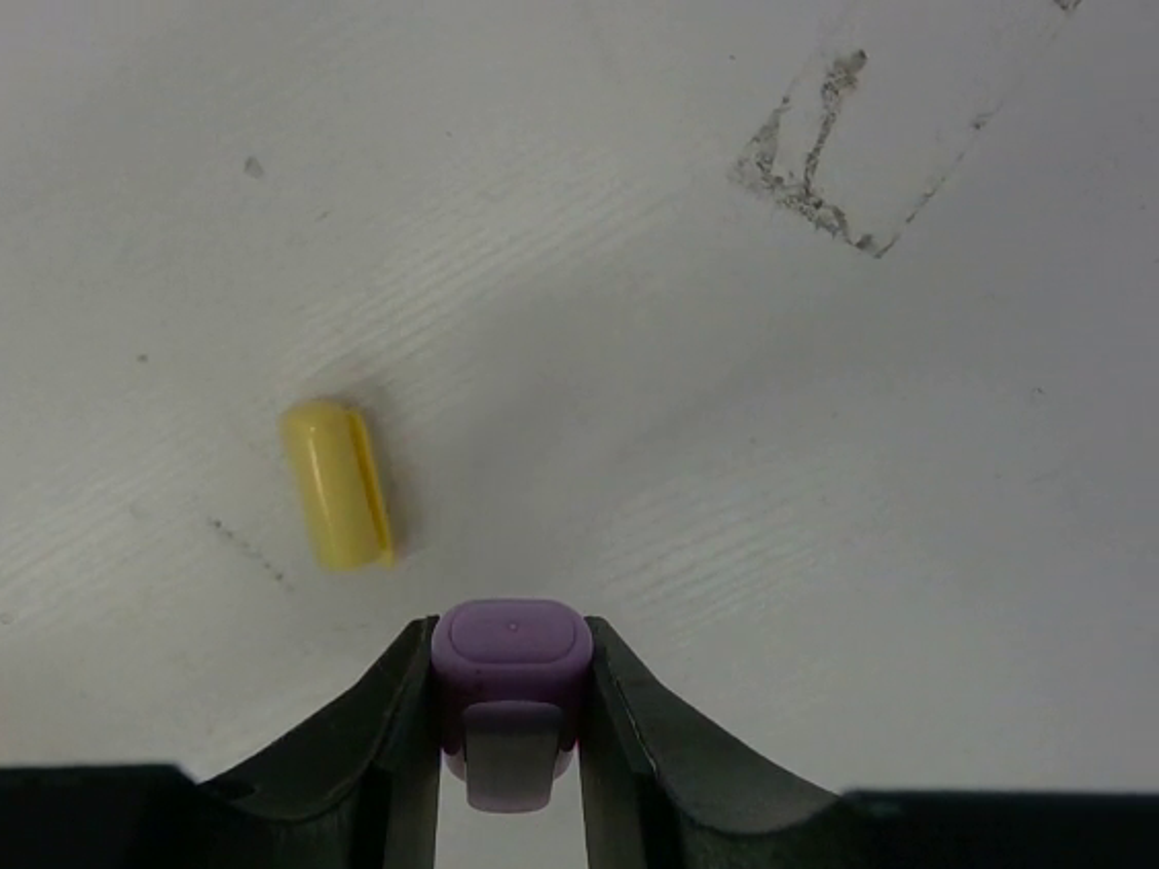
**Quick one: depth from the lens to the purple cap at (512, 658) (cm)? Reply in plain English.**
The purple cap at (512, 658) sits about 11.6 cm away.

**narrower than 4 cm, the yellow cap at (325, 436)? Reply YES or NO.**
YES

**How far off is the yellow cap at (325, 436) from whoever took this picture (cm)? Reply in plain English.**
Roughly 18.8 cm.

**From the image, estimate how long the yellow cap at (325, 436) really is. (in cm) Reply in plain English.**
4.0 cm, roughly.

